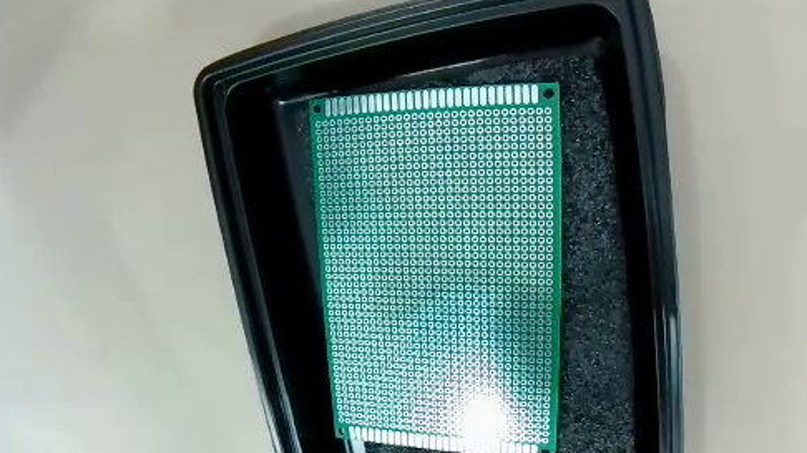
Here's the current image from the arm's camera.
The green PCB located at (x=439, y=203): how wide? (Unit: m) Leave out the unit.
0.080
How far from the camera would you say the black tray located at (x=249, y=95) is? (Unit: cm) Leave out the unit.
18.4
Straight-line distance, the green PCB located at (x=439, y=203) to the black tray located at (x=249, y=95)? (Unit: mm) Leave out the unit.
72
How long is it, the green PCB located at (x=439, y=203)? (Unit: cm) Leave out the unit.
12.2
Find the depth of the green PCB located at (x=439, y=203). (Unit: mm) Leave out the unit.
184
